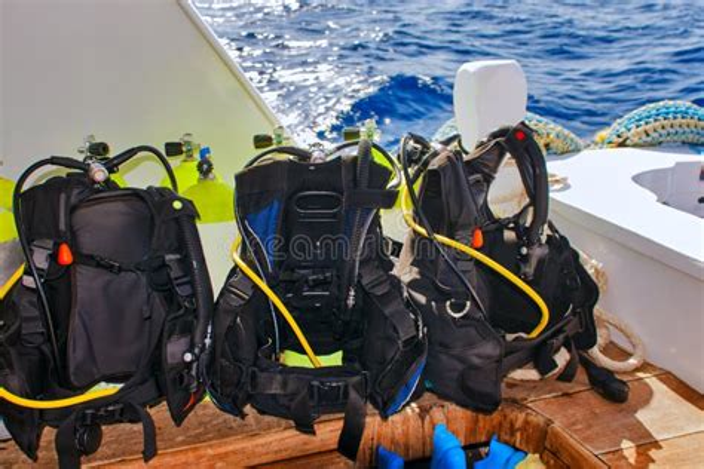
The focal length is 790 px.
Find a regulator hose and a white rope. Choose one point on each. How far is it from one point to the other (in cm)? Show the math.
Regulator hose: pixel (429, 229), depth ≈ 172.8 cm
White rope: pixel (600, 322), depth ≈ 213.1 cm
Gap across the image ≈ 55.7 cm
Depth gap = 213.1 - 172.8 = 40.3 cm
Distance = √(gap across the image² + depth gap²) = √(55.7² + 40.3²) = 68.8 cm
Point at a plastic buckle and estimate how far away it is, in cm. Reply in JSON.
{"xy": [103, 414], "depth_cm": 163.2}
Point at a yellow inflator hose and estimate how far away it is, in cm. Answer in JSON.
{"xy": [481, 260], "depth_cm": 173.9}
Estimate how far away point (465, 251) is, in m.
1.731
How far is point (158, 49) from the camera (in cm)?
251.8
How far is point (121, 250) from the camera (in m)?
1.656
